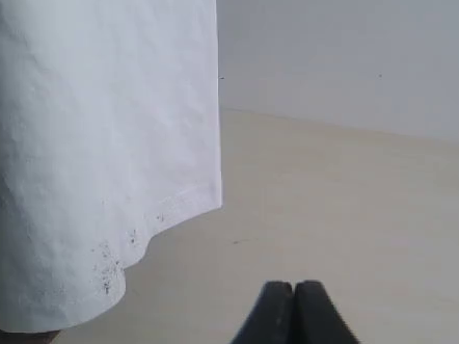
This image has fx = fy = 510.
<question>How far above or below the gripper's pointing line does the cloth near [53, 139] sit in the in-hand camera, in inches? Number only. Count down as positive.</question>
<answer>-0.3</answer>
